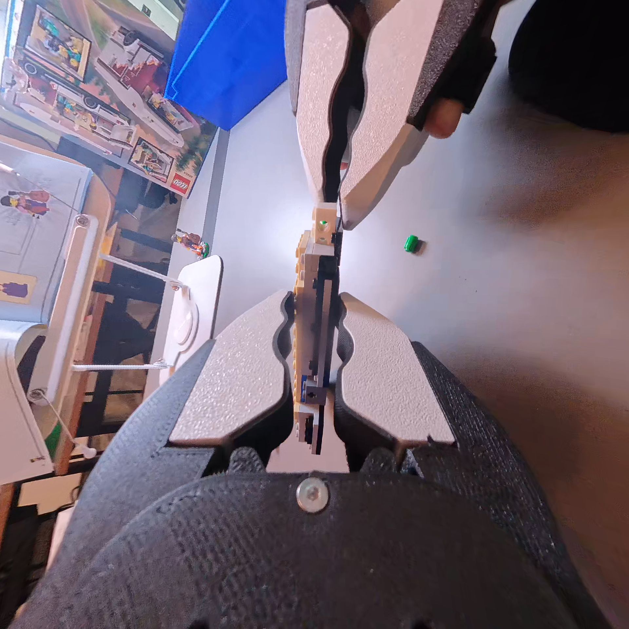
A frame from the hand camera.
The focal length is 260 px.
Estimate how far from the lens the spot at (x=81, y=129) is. It's about 431 mm away.
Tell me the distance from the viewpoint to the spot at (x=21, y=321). It's about 269 mm away.
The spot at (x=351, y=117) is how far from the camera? I'd say 149 mm.
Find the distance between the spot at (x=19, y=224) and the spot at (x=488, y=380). Straight line: 451 mm.
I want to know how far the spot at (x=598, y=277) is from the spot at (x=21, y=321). That's roughly 461 mm.
